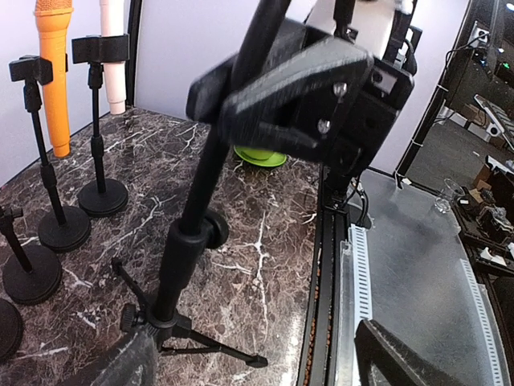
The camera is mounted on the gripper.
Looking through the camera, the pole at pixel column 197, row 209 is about 12 cm away.
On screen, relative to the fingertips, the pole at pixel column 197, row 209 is higher.
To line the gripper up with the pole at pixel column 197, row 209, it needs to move 3 cm to the left.
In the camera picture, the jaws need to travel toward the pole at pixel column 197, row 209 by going up.
